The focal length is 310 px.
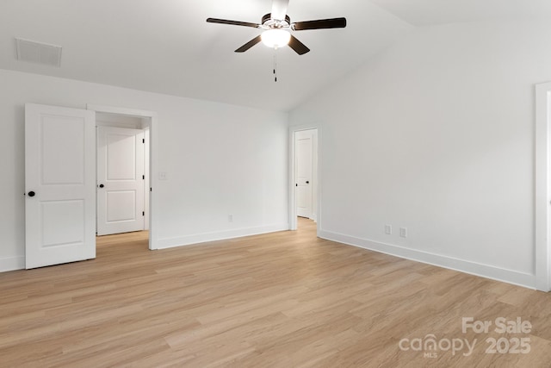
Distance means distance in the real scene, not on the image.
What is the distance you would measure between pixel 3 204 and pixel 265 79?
3.80 metres

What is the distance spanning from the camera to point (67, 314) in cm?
259

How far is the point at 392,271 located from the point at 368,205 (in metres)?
1.32

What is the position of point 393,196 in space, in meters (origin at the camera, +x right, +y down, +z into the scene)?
(1.71, 0.19, 4.45)

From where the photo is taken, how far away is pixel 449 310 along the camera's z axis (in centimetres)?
266

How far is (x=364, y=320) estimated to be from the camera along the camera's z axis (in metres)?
2.48

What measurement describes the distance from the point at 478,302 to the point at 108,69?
4.87 metres

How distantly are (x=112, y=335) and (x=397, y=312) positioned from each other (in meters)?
2.26

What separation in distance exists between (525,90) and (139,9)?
4.06m

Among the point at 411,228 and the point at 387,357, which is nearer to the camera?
the point at 387,357

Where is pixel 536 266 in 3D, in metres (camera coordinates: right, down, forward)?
(2.67, 0.85, 3.14)

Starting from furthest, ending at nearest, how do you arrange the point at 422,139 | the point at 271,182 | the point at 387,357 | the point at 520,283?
1. the point at 271,182
2. the point at 422,139
3. the point at 520,283
4. the point at 387,357

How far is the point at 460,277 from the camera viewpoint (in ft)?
11.6

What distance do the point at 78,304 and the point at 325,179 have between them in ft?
13.0

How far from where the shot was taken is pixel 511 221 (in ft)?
11.0

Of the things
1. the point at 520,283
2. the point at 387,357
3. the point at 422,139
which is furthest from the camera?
the point at 422,139

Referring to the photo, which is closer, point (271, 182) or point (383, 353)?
point (383, 353)

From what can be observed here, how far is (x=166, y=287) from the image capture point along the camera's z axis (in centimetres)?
319

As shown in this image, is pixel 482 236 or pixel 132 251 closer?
pixel 482 236

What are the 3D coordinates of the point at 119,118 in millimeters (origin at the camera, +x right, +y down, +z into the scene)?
(-3105, -1300, 6109)

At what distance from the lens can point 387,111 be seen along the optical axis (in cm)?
450

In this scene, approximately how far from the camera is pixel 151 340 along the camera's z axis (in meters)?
2.18

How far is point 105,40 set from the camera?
3.43m
